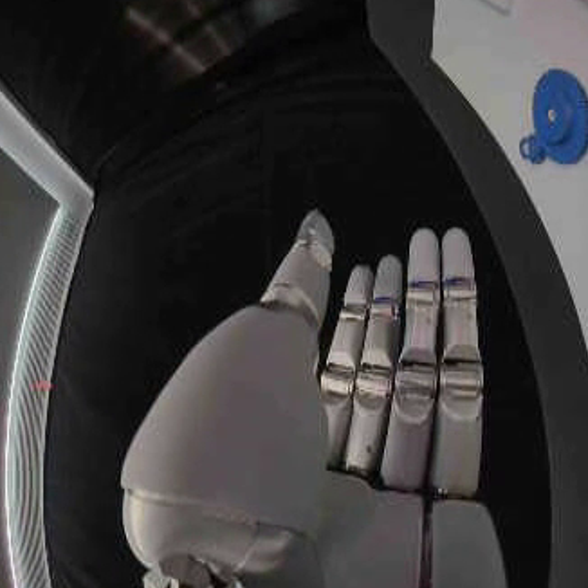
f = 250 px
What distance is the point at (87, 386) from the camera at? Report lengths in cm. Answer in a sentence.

The camera sees the point at (87, 386) at a depth of 81.2 centimeters.

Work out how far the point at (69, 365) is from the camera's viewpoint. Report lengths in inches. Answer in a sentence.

The point at (69, 365) appears at a camera distance of 35.4 inches.

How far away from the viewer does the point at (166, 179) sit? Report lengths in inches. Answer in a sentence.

The point at (166, 179) has a depth from the camera of 40.6 inches.

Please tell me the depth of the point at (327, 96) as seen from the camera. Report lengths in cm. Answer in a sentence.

The point at (327, 96) sits 89.4 centimeters from the camera.

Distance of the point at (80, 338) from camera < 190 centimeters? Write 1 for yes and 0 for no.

1

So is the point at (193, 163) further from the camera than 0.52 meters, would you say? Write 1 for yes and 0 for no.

1

